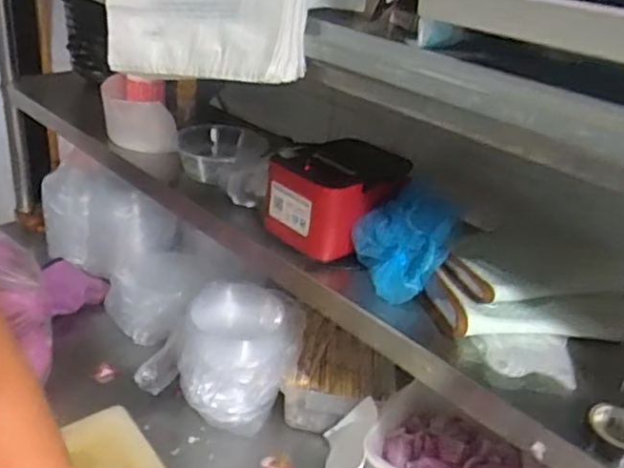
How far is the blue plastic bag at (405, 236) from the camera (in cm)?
69.6
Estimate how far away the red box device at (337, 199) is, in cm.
76.1
